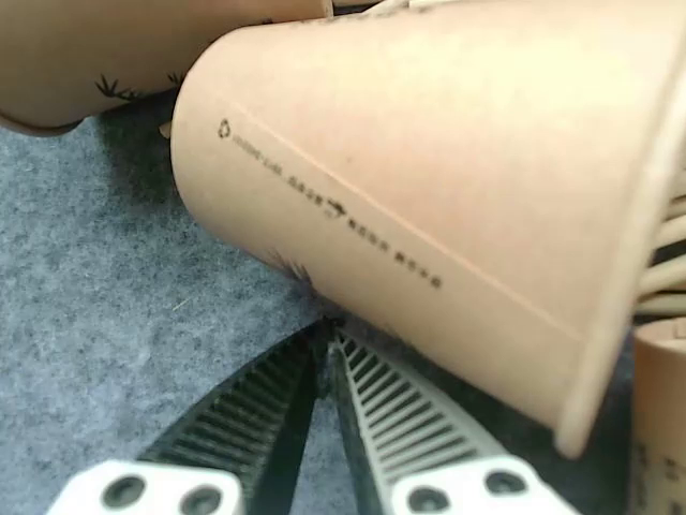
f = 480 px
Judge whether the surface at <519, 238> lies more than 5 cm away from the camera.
yes
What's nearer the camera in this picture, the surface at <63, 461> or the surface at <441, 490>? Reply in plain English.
Of the surface at <63, 461> and the surface at <441, 490>, the one in front from the camera's view is the surface at <441, 490>.
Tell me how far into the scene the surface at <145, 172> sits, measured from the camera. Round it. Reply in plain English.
The range from the camera to the surface at <145, 172> is 16 cm.
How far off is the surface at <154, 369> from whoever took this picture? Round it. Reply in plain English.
In this image, the depth of the surface at <154, 369> is roughly 15 cm.
